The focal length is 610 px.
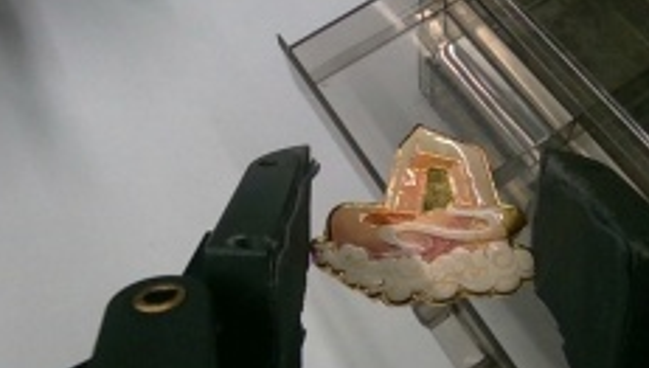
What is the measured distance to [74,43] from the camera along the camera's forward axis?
0.358 m

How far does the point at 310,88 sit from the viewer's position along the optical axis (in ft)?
0.659

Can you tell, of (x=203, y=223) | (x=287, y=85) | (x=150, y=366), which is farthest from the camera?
(x=287, y=85)

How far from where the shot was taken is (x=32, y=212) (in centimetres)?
31.7

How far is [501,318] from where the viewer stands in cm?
26.0

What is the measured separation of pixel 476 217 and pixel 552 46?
115 millimetres

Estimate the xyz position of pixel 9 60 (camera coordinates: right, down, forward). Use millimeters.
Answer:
(-181, -72, 360)

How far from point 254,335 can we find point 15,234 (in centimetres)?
28.0

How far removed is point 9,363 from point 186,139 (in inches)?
5.10

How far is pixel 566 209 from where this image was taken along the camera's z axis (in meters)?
0.084

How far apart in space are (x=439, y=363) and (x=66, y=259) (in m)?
0.182

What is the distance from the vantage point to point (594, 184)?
8.2 cm

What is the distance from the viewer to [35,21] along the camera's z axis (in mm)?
369

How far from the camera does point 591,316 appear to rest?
76 mm

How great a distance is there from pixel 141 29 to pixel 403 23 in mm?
188

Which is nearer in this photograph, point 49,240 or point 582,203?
point 582,203

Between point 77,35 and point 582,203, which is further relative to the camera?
point 77,35

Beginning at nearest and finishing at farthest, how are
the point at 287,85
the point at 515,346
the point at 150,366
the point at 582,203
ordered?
1. the point at 150,366
2. the point at 582,203
3. the point at 515,346
4. the point at 287,85

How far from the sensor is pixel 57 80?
349mm

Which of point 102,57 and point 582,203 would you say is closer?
point 582,203

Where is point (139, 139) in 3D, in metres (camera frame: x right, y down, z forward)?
(-0.096, -0.024, 0.324)

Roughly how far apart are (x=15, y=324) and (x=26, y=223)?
5.0 centimetres

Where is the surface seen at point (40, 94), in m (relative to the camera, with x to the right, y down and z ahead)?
(-0.157, -0.050, 0.346)
